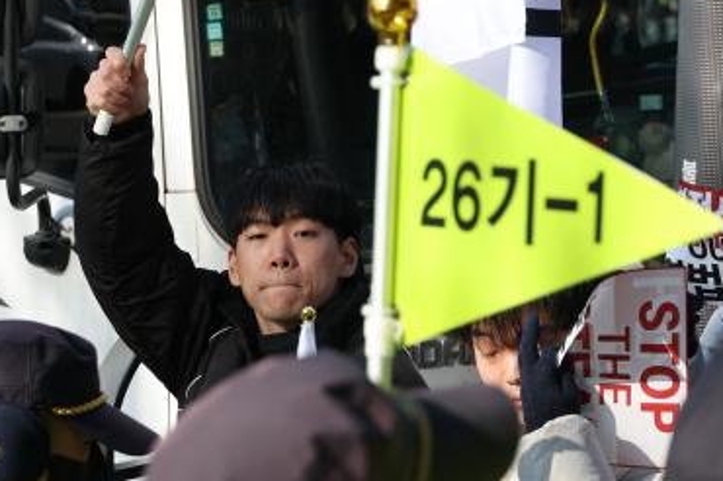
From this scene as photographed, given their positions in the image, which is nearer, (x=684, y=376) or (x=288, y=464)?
(x=288, y=464)

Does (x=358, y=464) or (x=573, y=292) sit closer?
(x=358, y=464)

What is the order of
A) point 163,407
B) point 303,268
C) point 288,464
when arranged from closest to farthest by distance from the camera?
point 288,464
point 303,268
point 163,407

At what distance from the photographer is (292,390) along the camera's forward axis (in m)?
4.13

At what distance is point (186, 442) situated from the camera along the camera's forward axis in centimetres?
414

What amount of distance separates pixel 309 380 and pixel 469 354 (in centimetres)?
614

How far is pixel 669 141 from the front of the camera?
36.3ft

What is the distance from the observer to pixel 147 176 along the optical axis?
8971mm

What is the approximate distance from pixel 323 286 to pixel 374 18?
3.04 m

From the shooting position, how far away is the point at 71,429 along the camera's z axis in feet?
30.3

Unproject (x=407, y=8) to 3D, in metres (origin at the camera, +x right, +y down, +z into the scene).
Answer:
(0.06, -0.30, 5.79)

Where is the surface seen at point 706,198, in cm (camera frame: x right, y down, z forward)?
(79, -10, 1013)

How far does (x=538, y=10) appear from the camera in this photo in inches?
374

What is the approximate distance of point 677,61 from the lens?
10.7 meters

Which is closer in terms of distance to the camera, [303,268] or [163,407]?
[303,268]

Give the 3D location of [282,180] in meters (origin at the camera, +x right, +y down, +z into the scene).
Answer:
(-0.16, -0.12, 8.99)

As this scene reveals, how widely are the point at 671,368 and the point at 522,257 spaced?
3136 mm

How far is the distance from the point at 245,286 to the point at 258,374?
4622mm

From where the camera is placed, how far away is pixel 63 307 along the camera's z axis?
1096cm

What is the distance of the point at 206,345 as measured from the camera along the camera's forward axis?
9.03 metres

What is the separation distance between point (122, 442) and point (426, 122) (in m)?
3.49

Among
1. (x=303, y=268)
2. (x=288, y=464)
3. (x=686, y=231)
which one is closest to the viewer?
(x=288, y=464)

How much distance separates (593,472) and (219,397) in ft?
13.9
